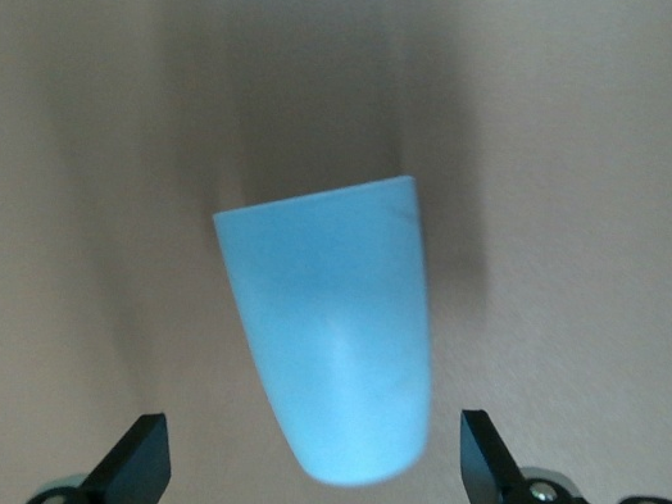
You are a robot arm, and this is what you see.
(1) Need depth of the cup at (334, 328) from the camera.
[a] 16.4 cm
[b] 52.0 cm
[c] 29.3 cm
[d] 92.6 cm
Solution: [a] 16.4 cm
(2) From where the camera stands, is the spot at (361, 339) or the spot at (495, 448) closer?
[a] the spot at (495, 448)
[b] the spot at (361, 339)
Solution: [a] the spot at (495, 448)
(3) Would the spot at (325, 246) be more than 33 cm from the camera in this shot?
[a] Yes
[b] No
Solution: [b] No
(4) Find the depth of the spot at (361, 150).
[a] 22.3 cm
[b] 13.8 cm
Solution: [a] 22.3 cm
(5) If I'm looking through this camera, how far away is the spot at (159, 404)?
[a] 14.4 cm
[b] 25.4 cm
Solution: [b] 25.4 cm
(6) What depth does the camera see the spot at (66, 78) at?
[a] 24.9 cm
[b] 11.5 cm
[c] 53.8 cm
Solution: [a] 24.9 cm
